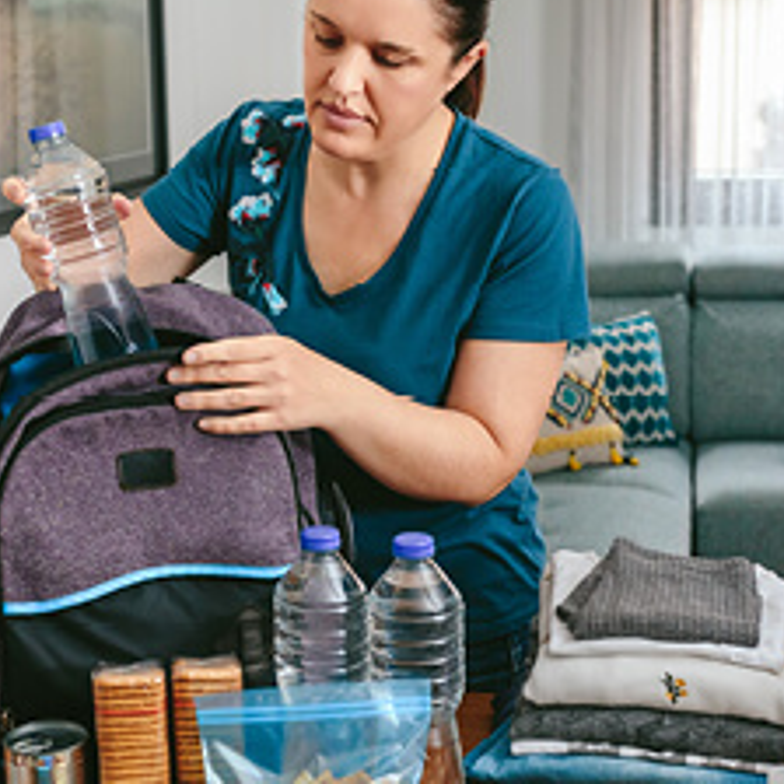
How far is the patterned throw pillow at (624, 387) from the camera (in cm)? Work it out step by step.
Endpoints: (614, 318), (647, 446)
Physical size: about 32.3 cm
Apparent size = sqrt((647 - 614)^2 + (446 - 318)^2) = 132 px
Focal length: about 1540 px
Depth = focal length * physical size / apparent size = 1540 * 32.3 / 132 = 376.8 cm
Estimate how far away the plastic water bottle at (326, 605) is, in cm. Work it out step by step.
Endpoints: (315, 524), (321, 683)
Physical size: about 12.0 cm
Apparent size = sqrt((321 - 315)^2 + (683 - 524)^2) = 159 px
Depth = focal length * physical size / apparent size = 1540 * 12.0 / 159 = 116.2 cm
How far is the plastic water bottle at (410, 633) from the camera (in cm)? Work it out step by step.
Endpoints: (433, 538), (433, 703)
Physical size: about 12.7 cm
Apparent size = 703 - 538 = 165 px
Depth = focal length * physical size / apparent size = 1540 * 12.7 / 165 = 118.5 cm
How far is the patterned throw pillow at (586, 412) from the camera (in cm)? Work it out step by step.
Endpoints: (576, 345), (575, 471)
Physical size: about 29.3 cm
Apparent size = sqrt((576 - 575)^2 + (471 - 345)^2) = 126 px
Depth = focal length * physical size / apparent size = 1540 * 29.3 / 126 = 358.1 cm
